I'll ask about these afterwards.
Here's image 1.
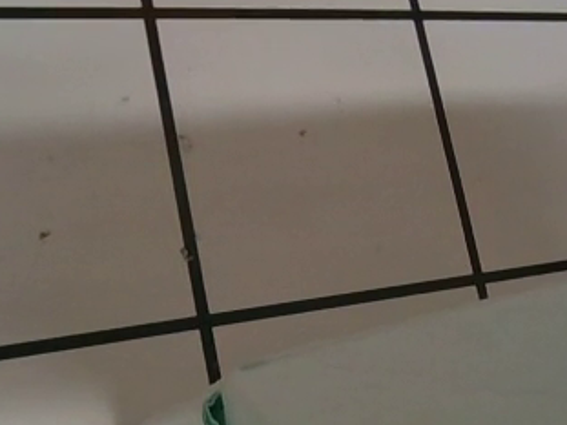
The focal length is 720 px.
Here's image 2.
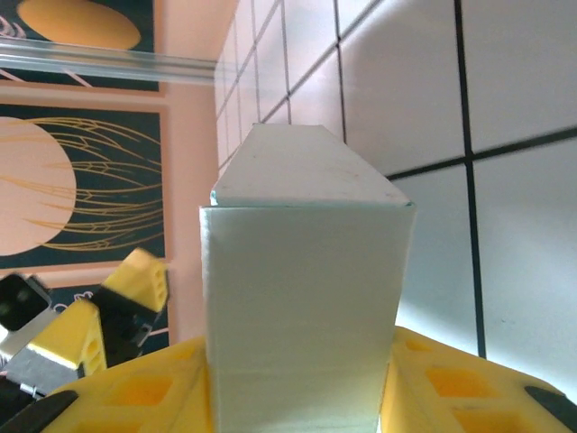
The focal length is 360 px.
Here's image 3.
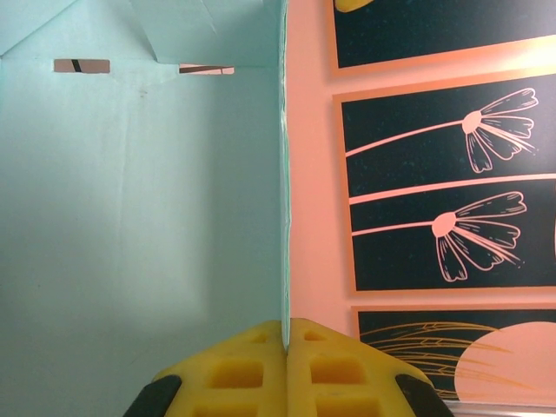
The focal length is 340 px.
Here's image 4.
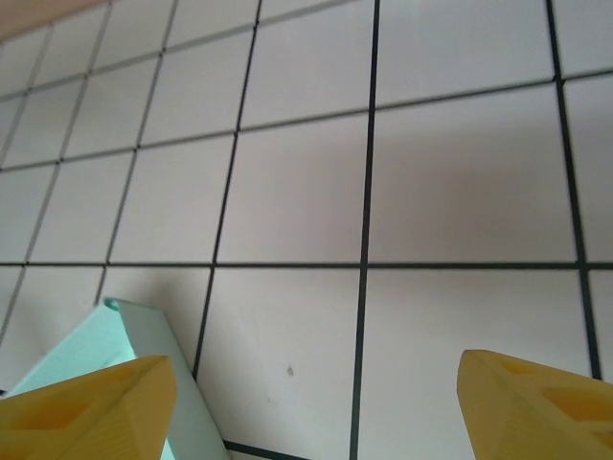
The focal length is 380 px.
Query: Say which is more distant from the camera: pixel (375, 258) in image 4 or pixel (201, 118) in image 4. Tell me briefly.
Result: Pixel (201, 118) in image 4 is farther.
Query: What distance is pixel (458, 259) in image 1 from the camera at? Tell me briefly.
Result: The camera is 25.1 cm from pixel (458, 259) in image 1.
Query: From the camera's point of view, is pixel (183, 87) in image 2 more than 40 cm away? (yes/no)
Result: Yes
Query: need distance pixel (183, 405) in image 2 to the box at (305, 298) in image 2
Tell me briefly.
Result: roughly 2.9 cm
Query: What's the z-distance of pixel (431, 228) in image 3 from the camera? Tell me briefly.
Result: Roughly 51.2 cm.
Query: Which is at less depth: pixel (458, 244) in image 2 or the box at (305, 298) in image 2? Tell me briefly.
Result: The closer one is the box at (305, 298) in image 2.
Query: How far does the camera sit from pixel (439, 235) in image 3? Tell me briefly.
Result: Roughly 51.5 cm from the viewpoint.
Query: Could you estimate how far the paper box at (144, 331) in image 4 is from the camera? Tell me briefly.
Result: I'd say 21.6 cm.
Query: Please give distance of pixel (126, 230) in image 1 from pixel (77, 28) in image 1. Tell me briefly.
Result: Close to 6.5 cm.
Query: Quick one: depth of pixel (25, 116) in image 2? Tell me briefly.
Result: I'd say 66.9 cm.
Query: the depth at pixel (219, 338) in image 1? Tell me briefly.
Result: Roughly 21.4 cm.
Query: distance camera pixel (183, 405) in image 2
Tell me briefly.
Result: Roughly 6.1 cm.
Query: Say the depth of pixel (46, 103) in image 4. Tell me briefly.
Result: Roughly 40.0 cm.
